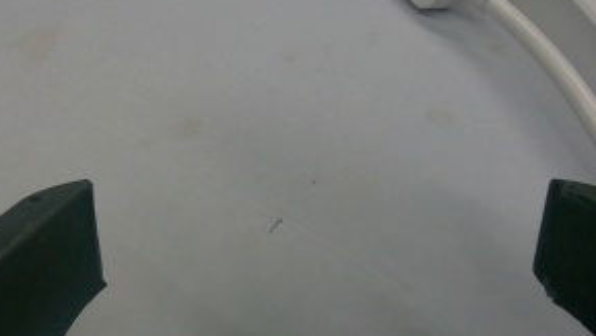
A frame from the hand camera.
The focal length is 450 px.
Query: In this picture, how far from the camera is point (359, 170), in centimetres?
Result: Close to 15.0 cm.
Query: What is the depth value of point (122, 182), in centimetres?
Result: It's about 14.9 cm away.
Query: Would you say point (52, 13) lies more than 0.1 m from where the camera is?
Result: Yep
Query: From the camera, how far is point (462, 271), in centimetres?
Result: It's about 13.1 cm away.
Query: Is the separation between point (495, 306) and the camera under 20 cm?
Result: Yep
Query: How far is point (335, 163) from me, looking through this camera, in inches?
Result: About 5.9 in from the camera.
